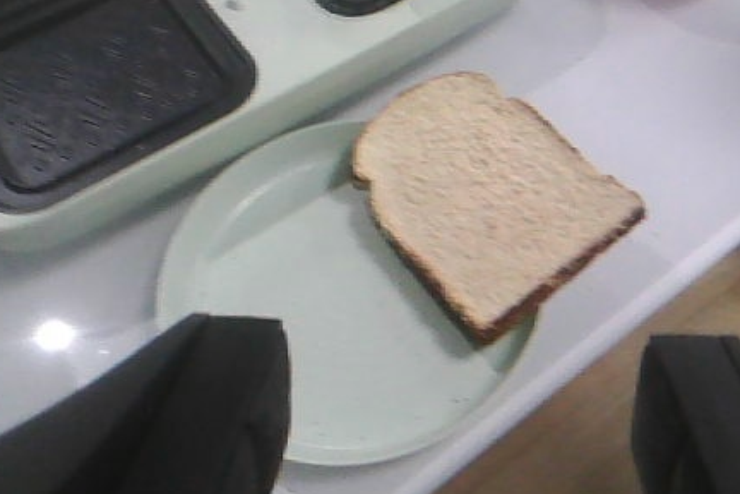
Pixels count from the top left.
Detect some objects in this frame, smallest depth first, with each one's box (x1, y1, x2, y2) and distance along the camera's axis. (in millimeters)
- light green plate: [158, 122, 534, 465]; 398 mm
- bread slice: [353, 74, 644, 343]; 420 mm

